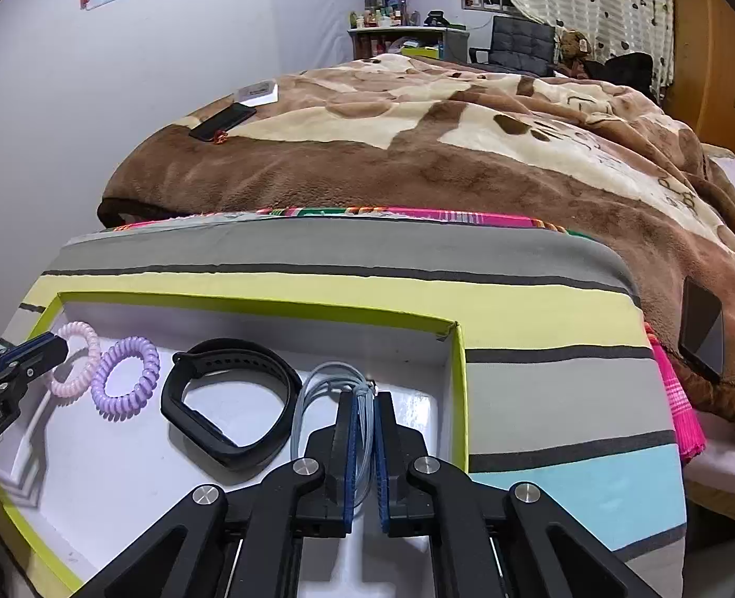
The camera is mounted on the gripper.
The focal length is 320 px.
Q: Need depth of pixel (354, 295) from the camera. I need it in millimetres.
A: approx. 174 mm
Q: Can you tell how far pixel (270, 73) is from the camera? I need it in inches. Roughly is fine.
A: approx. 57 in
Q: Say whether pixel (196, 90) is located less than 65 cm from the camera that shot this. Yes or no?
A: no
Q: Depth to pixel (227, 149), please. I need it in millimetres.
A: approx. 527 mm
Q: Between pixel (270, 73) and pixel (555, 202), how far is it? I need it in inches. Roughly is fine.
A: approx. 70 in
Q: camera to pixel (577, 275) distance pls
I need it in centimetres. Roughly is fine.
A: approx. 17 cm
